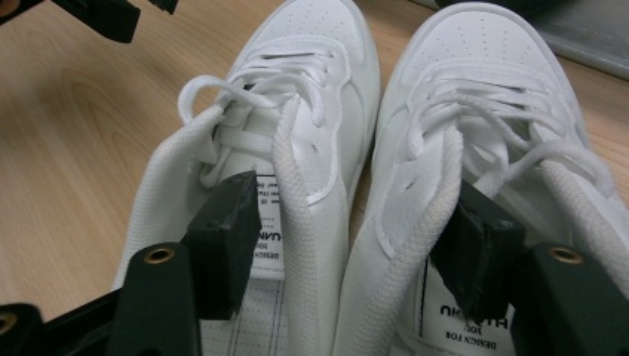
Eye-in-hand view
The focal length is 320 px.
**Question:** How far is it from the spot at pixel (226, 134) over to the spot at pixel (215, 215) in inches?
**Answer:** 3.7

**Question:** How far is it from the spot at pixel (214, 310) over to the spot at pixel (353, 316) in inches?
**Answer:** 1.5

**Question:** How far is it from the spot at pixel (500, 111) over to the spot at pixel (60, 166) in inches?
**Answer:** 11.6

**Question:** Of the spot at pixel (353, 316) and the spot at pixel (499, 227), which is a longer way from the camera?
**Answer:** spot at pixel (353, 316)

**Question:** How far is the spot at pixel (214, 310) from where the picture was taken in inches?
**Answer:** 2.8

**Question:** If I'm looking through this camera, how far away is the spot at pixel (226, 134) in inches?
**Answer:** 6.2

